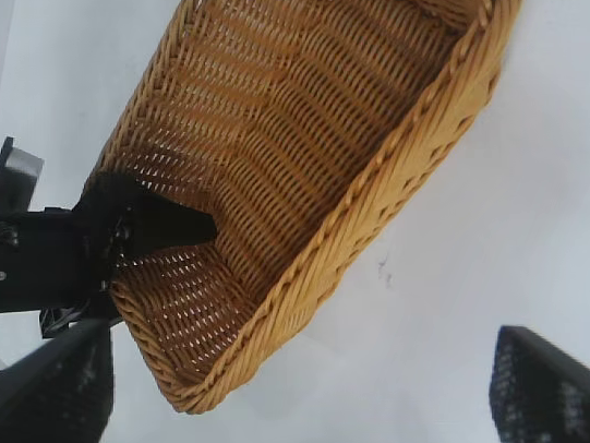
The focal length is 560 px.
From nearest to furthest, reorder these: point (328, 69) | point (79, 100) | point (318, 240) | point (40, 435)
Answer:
1. point (40, 435)
2. point (318, 240)
3. point (328, 69)
4. point (79, 100)

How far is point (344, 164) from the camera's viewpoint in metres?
0.36

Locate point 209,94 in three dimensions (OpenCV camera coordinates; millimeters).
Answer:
(-57, -85, 373)

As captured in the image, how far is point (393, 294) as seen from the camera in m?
0.33

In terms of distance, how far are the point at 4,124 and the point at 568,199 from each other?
631 millimetres

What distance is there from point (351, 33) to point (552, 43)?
0.12 metres

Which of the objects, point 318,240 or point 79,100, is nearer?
point 318,240

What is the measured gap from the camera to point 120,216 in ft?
1.09

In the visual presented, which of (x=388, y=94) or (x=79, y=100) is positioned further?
(x=79, y=100)

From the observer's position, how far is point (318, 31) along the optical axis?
37.5cm

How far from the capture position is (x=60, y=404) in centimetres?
9.8

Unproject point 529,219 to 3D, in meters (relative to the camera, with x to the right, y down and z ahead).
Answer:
(0.120, -0.001, 0.287)

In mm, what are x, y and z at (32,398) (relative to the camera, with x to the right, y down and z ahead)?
(-41, 27, 88)

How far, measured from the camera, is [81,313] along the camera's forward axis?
34.5 cm

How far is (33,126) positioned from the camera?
24.83 inches

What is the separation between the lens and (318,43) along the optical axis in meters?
0.38

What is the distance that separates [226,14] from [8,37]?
456 mm

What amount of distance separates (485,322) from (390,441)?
0.09 m

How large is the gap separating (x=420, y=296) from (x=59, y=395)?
253mm

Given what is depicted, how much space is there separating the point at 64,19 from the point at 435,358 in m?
0.52

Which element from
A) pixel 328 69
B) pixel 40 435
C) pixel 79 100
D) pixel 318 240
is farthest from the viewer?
pixel 79 100

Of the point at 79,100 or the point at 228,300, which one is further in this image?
the point at 79,100

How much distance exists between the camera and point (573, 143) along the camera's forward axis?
0.904ft
